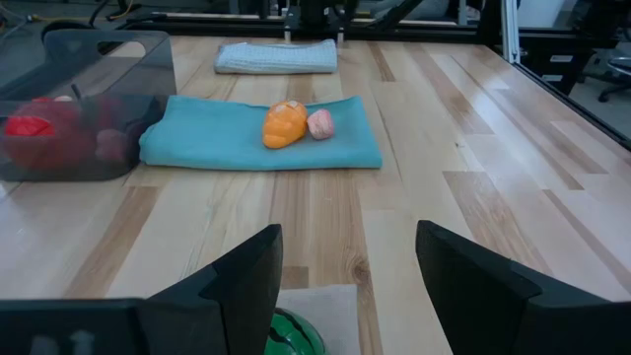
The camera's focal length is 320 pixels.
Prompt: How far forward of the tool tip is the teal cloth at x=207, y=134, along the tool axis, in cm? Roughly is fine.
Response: 23

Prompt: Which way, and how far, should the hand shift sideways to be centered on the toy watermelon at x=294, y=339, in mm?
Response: left: 19

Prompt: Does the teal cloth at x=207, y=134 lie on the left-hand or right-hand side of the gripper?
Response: left

